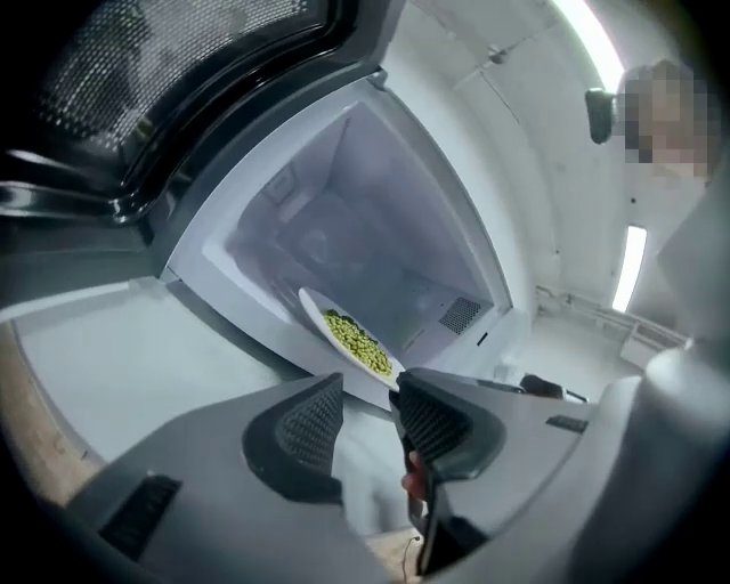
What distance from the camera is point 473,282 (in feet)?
0.695

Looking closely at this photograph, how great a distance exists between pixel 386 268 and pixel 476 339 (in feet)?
0.859

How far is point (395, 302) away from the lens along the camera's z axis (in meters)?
0.377

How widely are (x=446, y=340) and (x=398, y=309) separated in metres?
0.136

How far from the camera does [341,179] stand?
0.266 metres

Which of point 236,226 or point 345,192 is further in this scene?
point 345,192

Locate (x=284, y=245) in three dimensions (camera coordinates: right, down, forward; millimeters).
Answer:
(-174, -97, 338)

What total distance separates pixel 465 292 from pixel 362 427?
0.240 metres

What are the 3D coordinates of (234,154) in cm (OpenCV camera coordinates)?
(-8.0, -8.3, 7.2)

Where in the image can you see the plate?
(354, 339)

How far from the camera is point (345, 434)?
0.447ft

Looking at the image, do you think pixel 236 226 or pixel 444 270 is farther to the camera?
pixel 444 270

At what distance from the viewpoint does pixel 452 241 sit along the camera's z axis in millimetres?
183

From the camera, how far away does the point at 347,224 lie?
1.215 feet

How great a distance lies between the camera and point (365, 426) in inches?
6.66

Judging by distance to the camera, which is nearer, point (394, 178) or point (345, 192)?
point (394, 178)

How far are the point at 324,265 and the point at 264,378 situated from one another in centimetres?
29.2

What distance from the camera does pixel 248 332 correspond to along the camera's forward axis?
0.402ft
